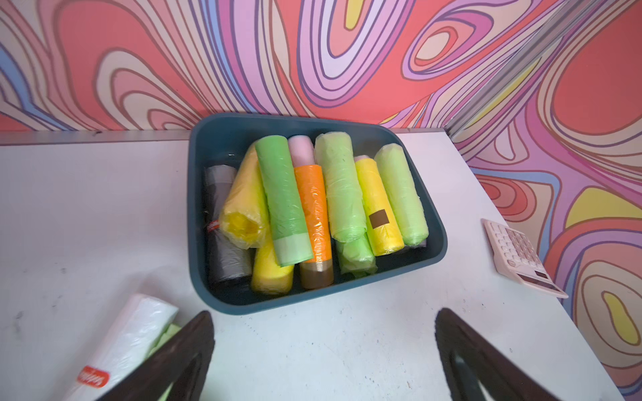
Does a band rising from the image's bottom edge touch the yellow roll at (384, 234) before it touches the paler green roll at (333, 145)? yes
After turning the picture upside down, would the paler green roll at (333, 145) end up nearer the bottom edge than the yellow roll at (384, 234)? yes
